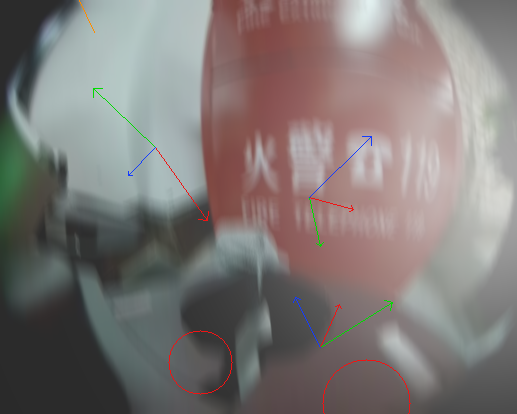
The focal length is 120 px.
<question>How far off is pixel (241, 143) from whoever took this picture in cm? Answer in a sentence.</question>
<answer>Judging by eye, pixel (241, 143) is 11.9 centimeters from the camera.</answer>
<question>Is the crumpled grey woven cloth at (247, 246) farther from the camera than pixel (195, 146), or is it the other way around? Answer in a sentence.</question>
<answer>Of the crumpled grey woven cloth at (247, 246) and pixel (195, 146), the one with the larger depth is pixel (195, 146).</answer>
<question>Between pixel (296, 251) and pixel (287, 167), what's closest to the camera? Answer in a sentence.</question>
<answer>Of pixel (296, 251) and pixel (287, 167), the one in front from the camera's view is pixel (287, 167).</answer>
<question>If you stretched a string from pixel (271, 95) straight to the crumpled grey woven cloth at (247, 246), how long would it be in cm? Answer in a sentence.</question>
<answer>The real-world distance between pixel (271, 95) and the crumpled grey woven cloth at (247, 246) is approximately 14.0 centimeters.</answer>
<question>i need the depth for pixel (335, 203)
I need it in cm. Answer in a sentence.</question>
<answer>Looking through the camera, pixel (335, 203) is about 11.2 centimeters away.</answer>
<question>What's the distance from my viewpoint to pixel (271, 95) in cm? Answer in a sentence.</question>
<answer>The scene depth at pixel (271, 95) is 9.3 centimeters.</answer>
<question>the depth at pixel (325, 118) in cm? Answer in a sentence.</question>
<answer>From the lens, pixel (325, 118) is about 8.8 centimeters away.</answer>
